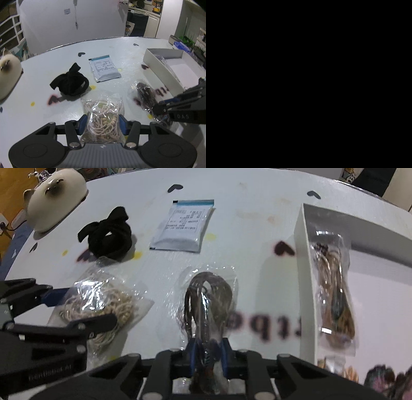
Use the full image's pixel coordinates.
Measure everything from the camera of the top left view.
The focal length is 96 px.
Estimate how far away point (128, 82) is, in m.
0.244
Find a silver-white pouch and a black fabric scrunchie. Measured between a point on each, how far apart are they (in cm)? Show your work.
Silver-white pouch: at (104, 69), depth ≈ 25.6 cm
Black fabric scrunchie: at (70, 82), depth ≈ 19.3 cm
Gap in the image plane ≈ 8.4 cm
Depth gap = 25.6 − 19.3 = 6.3 cm
Distance = √(gap in the image plane² + depth gap²) = √(8.4² + 6.3²) = 10.5 cm
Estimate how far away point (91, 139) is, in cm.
12.9
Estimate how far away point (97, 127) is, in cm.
13.3
